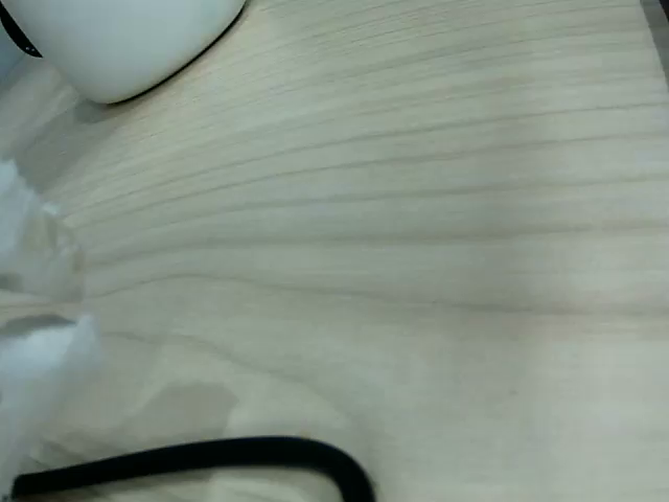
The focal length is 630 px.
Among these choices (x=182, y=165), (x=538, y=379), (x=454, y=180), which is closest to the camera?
(x=538, y=379)

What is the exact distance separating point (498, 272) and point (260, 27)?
13.6 centimetres

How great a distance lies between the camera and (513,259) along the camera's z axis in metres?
0.082

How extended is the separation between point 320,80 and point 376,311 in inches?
2.84

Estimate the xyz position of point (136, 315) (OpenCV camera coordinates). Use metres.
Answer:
(-0.044, 0.010, 0.113)

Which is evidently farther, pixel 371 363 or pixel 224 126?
pixel 224 126

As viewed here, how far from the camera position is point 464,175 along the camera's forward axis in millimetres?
97

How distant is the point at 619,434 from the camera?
0.198ft

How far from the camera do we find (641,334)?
0.218 feet

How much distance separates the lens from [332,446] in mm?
76

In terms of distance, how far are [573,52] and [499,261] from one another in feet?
0.166

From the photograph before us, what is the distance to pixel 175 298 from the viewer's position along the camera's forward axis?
11.1 cm

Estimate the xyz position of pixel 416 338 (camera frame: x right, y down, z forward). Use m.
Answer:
(0.007, 0.010, 0.082)

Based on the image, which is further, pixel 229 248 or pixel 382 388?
pixel 229 248

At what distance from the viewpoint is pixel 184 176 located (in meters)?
0.139

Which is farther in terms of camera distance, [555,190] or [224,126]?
[224,126]

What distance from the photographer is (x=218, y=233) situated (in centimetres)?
11.7

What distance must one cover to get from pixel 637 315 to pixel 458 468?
28 millimetres

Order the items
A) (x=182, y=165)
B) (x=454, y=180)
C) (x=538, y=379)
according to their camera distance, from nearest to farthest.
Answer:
(x=538, y=379) → (x=454, y=180) → (x=182, y=165)

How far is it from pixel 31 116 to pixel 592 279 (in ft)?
0.966

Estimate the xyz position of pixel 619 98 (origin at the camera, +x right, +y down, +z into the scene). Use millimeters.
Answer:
(43, -28, 93)

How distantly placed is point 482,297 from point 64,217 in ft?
0.433

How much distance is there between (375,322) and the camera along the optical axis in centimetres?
8.6
